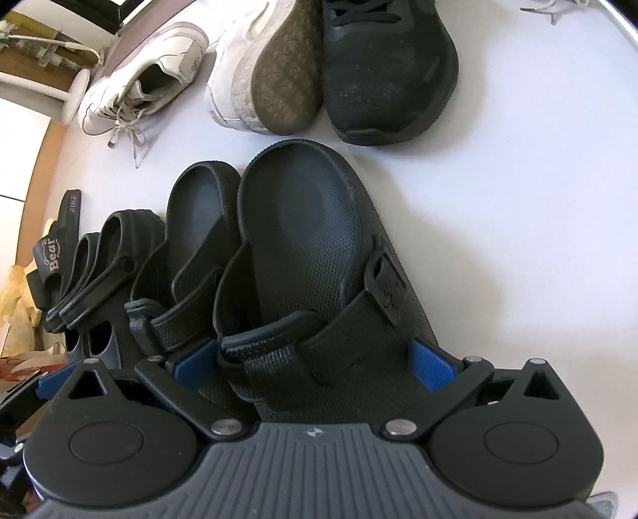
<question>Work out how far the point at (x=137, y=457) is from the camera's viewpoint. (in centimeters) No need to be exact.</question>
<answer>4</answer>
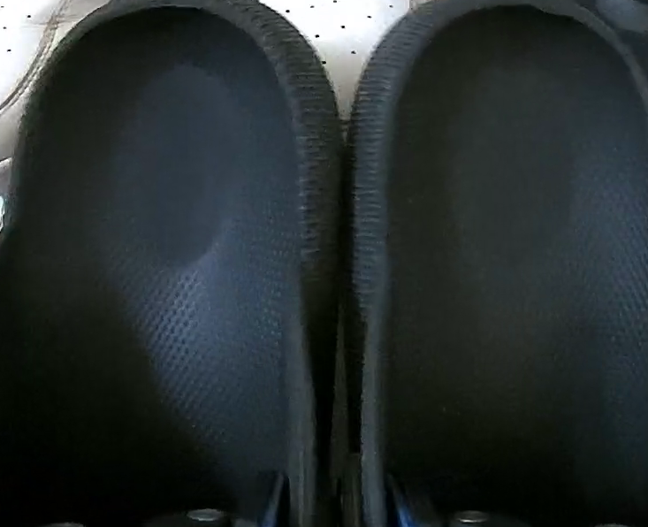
<question>Work out how far the point at (x=499, y=144) is from the camera's viewpoint. (in centimeters) No need to be exact.</question>
<answer>15</answer>
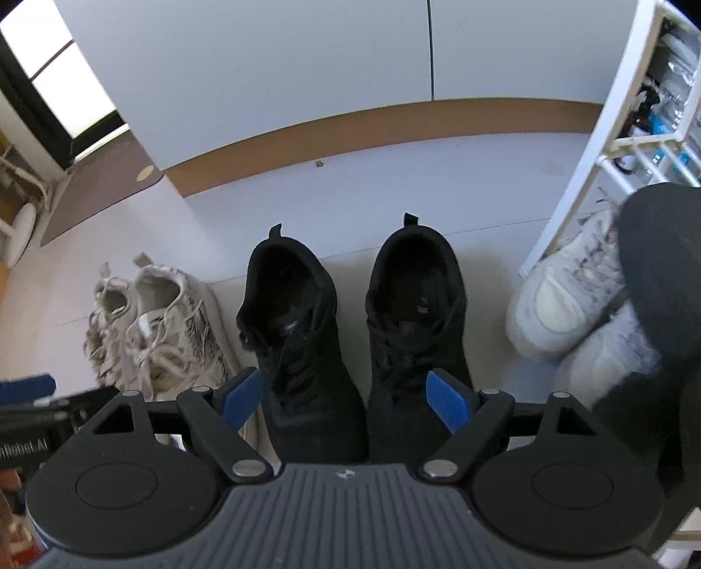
<question>Work out how far the point at (x=277, y=115) is from the camera's viewpoint. (in centimeters) No need to be exact.</question>
<answer>44</answer>
